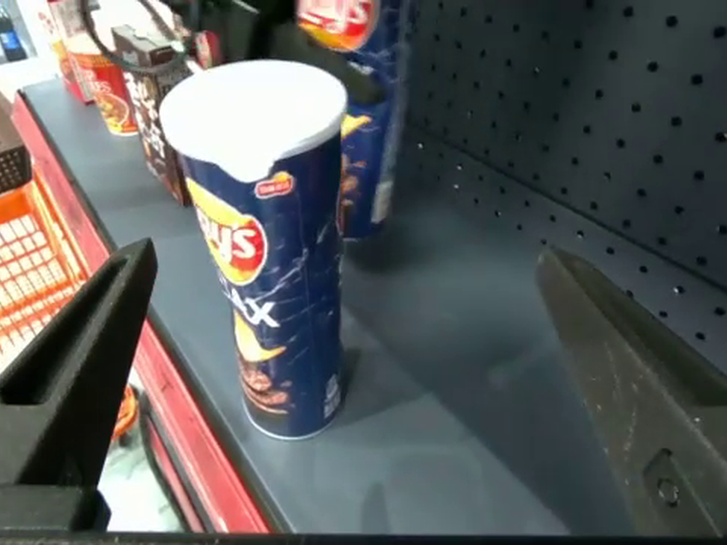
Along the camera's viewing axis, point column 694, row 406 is 8.1 centimetres out.
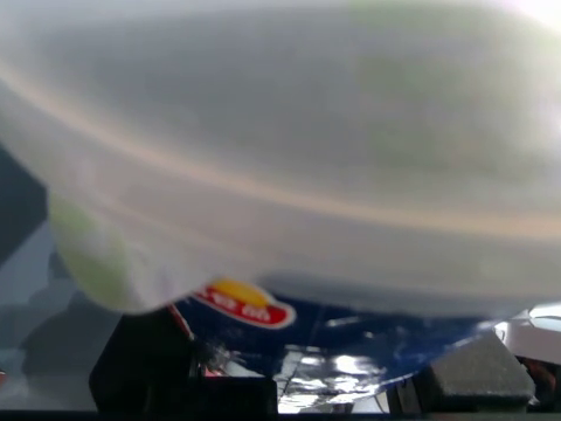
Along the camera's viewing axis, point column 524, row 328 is 38.4 centimetres out.
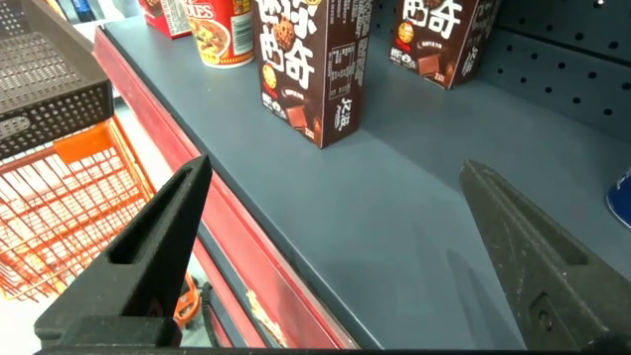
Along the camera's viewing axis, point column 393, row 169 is 27.5 centimetres out.
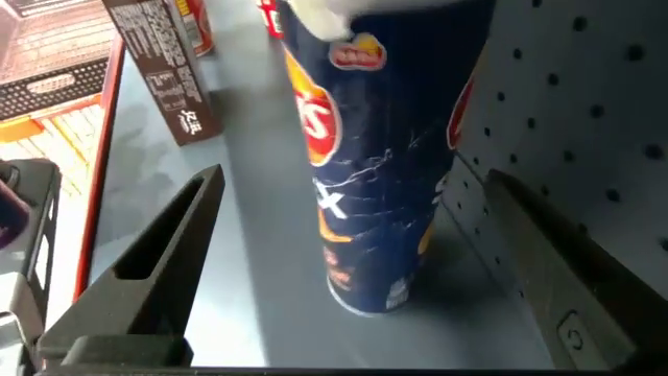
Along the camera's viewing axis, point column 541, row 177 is 17.6 centimetres out.
